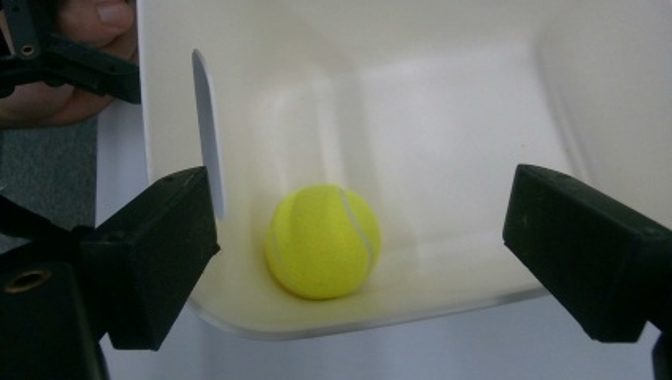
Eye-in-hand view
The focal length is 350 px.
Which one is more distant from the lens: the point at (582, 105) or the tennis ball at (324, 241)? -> the point at (582, 105)
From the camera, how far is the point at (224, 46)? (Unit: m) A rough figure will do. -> about 0.19 metres
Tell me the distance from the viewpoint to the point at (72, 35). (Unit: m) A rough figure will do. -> about 0.19 metres
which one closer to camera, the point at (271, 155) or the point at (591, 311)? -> the point at (591, 311)
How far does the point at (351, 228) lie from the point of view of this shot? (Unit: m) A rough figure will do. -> about 0.19 metres
